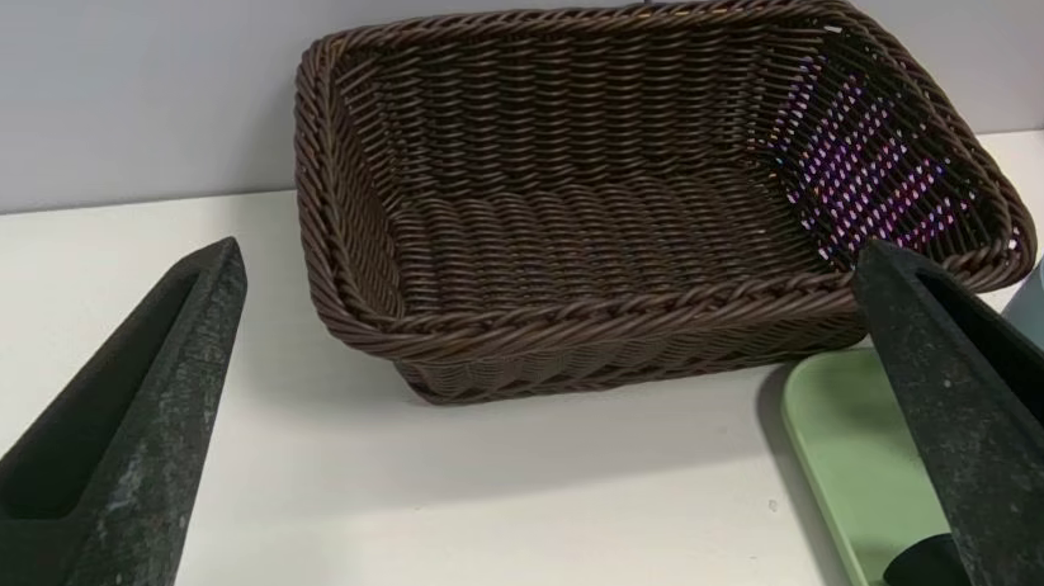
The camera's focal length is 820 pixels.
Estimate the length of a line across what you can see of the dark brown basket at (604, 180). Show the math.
Physical span ≈ 29.8 cm
Edge pixels: (302, 224), (987, 156)
Apparent span = √((987 - 302)² + (224 - 156)²) = 688 px
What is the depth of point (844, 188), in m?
0.429
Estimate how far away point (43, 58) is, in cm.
39.9
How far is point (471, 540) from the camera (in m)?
0.345
